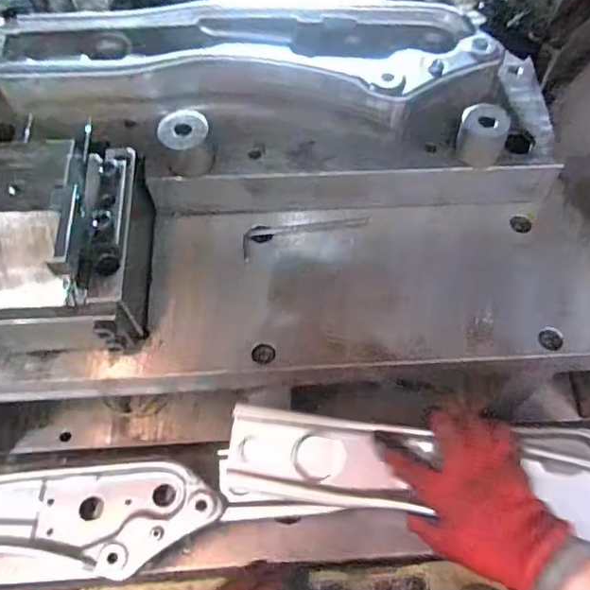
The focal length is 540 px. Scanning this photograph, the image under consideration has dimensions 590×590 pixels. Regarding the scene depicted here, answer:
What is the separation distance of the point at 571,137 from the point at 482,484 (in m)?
0.37

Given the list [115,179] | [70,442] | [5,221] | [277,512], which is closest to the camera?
[5,221]

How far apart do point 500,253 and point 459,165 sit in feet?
0.29

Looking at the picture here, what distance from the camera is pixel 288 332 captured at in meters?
0.46

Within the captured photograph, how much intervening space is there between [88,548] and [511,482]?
42.2 cm

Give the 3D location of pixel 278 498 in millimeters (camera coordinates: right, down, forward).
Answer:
(-16, 220, 559)

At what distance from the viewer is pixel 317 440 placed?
0.47 m

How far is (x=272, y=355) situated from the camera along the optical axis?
45.0cm

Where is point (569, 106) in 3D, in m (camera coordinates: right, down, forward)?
(0.297, -0.197, 0.592)

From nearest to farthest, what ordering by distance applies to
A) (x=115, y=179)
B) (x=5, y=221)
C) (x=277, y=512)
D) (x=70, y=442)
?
(x=5, y=221) < (x=115, y=179) < (x=277, y=512) < (x=70, y=442)

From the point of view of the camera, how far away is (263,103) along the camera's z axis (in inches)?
20.52

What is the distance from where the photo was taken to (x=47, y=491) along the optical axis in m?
0.57

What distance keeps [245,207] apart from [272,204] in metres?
0.03

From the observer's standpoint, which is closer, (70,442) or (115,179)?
(115,179)

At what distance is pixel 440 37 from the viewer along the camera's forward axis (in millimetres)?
521

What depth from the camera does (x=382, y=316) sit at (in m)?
0.46

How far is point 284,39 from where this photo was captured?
536 millimetres

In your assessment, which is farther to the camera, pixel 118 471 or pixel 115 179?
pixel 118 471

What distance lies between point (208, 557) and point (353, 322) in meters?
0.32

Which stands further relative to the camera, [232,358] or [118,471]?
[118,471]

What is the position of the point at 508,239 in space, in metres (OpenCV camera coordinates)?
(0.200, -0.048, 0.502)

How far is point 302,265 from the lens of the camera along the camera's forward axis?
488 mm

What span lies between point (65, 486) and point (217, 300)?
0.28 meters
